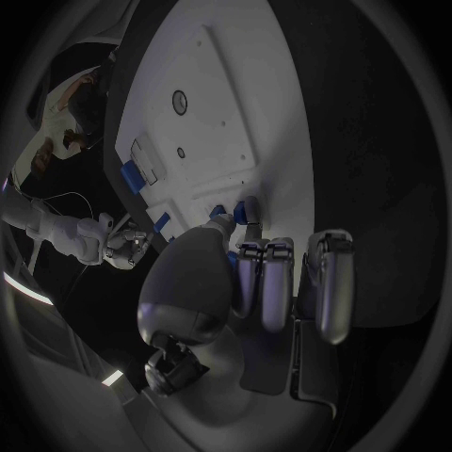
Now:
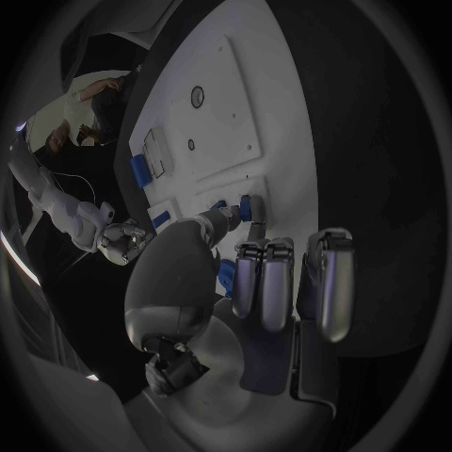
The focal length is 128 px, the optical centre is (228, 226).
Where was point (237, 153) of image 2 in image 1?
[231, 163]
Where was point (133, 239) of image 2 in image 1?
[135, 242]
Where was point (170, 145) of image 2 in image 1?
[159, 151]
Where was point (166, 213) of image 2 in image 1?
[165, 215]
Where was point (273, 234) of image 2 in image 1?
[271, 233]
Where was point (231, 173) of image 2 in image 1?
[226, 179]
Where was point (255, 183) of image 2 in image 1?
[251, 187]
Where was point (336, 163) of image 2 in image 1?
[335, 170]
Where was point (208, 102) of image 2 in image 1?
[192, 109]
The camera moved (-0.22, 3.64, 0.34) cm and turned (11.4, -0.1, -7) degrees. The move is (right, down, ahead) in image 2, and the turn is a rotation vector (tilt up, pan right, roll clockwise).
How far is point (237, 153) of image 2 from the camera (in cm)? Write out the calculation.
Same point in image 1: (231, 163)
Lens distortion: too large to triangulate
Depth ≈ 12.6 cm
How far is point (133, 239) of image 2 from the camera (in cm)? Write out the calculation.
Same point in image 1: (135, 242)
Lens distortion: too large to triangulate
Depth ≈ 30.0 cm
